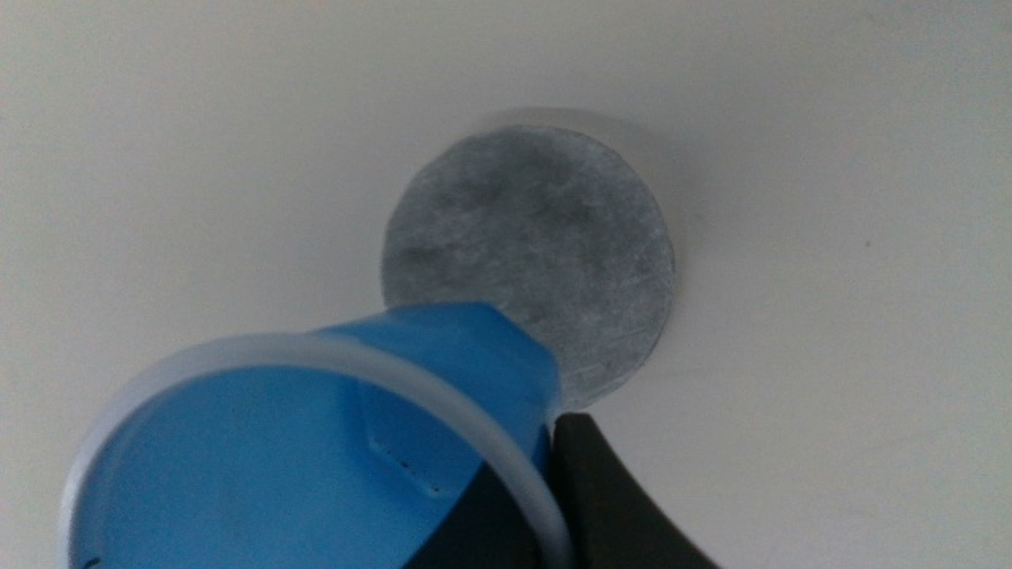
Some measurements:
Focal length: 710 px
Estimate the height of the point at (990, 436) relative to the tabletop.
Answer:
0 mm.
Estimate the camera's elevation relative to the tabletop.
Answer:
219 mm.
